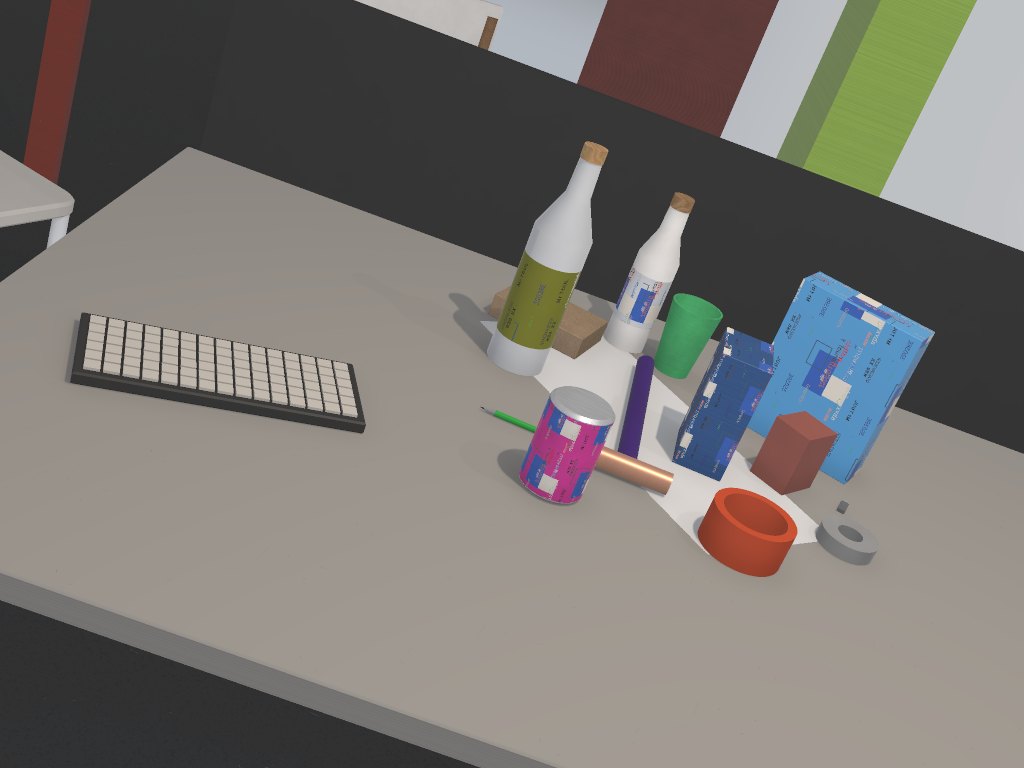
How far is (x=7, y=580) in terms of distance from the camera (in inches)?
38.75

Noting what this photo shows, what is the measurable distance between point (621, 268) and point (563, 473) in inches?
29.95

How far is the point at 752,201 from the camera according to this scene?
1957mm

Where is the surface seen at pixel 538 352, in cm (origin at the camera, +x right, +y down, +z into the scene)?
(3.4, -4.0, 159.1)

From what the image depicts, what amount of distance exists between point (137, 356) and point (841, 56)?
3.352m

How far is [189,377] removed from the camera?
4.239 feet

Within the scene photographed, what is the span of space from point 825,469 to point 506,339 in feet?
1.498

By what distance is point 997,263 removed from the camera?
6.415ft

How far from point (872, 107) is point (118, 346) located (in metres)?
3.216

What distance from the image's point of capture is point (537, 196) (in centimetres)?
199.2

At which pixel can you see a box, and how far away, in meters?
(840, 368), 1.610 meters

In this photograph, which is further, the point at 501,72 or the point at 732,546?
the point at 501,72

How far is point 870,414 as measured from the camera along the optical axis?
5.255ft

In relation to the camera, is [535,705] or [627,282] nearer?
[535,705]

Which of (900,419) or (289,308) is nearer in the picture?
(289,308)

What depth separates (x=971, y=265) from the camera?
6.434 feet

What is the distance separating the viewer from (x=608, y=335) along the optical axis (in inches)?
70.44

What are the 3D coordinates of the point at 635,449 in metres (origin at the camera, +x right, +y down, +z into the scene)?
(0.145, 0.077, 1.473)
